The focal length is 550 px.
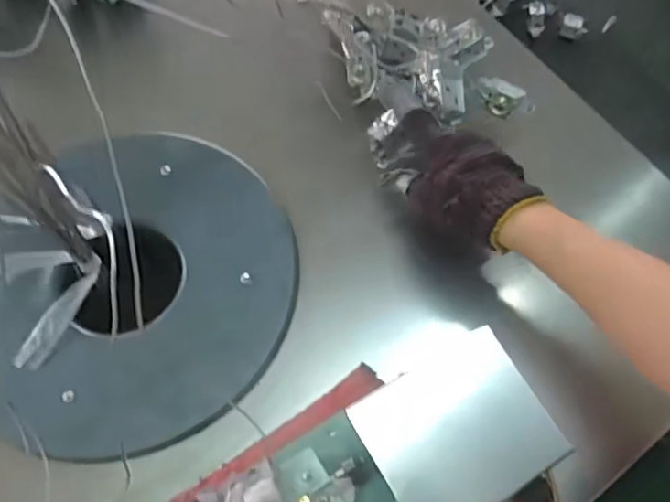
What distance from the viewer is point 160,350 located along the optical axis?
1.701ft

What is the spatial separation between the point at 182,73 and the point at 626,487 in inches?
49.94

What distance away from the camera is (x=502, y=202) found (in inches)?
15.90

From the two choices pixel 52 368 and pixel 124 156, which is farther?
pixel 124 156

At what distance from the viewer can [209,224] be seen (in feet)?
1.827

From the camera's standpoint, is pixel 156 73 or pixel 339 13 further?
pixel 156 73

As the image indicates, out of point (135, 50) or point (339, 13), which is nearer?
point (339, 13)

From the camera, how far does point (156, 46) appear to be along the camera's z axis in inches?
29.96

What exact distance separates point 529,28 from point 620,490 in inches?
41.08

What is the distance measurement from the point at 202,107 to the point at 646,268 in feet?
2.085

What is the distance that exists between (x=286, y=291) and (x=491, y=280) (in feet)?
0.649

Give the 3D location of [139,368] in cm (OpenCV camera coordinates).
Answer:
(-17.2, 10.6, 51.3)

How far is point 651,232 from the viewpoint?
24.02 inches

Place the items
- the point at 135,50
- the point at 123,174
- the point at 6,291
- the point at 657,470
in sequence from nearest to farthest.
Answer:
1. the point at 6,291
2. the point at 123,174
3. the point at 135,50
4. the point at 657,470

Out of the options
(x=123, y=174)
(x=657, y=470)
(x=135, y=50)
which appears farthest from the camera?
(x=657, y=470)

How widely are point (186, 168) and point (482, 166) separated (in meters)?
0.307

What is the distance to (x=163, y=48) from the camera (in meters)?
0.765

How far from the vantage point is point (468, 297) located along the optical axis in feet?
1.800

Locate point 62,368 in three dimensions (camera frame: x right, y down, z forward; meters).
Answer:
(-0.232, 0.102, 0.503)

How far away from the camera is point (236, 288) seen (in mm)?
529

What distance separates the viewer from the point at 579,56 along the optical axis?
1.047 metres

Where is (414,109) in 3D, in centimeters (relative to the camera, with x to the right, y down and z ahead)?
(7.0, -12.2, 48.2)

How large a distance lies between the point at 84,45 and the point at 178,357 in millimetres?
438
